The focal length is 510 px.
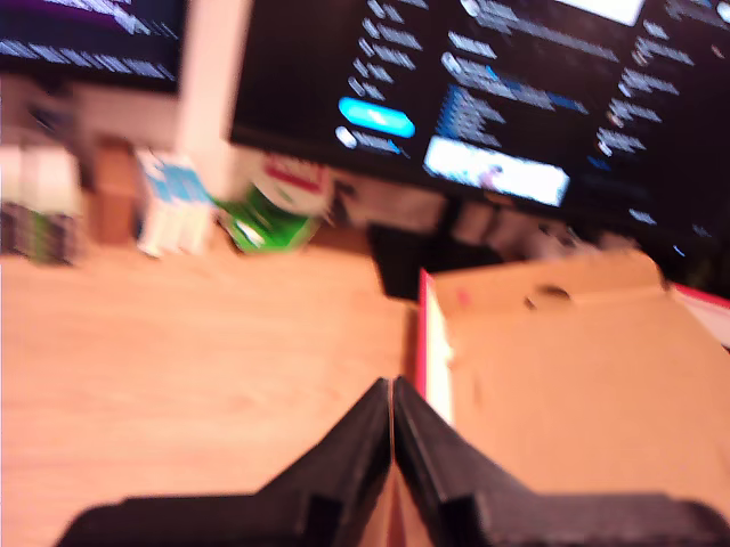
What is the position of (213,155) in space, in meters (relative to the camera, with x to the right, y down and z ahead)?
(-0.183, -0.144, 0.578)

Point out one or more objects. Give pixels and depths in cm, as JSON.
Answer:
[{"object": "wooden desk", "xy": [195, 377], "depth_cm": 35.2}]

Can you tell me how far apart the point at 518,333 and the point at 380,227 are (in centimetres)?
28.5

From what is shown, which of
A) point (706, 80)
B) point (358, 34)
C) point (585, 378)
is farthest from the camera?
point (706, 80)

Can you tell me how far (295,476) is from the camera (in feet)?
0.28

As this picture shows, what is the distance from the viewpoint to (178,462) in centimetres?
29.2

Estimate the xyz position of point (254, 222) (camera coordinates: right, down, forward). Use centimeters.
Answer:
(-13.3, -6.6, 55.7)

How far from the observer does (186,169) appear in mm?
533

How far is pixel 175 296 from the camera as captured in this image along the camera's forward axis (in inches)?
16.67

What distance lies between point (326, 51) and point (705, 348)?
0.38 meters

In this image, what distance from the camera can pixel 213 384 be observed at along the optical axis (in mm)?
351

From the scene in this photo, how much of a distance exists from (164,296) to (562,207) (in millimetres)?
397

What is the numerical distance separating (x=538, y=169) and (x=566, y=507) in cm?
50.7

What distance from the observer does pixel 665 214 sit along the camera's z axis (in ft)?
1.85

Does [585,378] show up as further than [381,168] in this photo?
No

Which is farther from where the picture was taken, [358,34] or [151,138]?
[151,138]

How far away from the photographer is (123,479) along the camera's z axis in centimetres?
27.3

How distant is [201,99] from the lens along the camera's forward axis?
1.784 ft
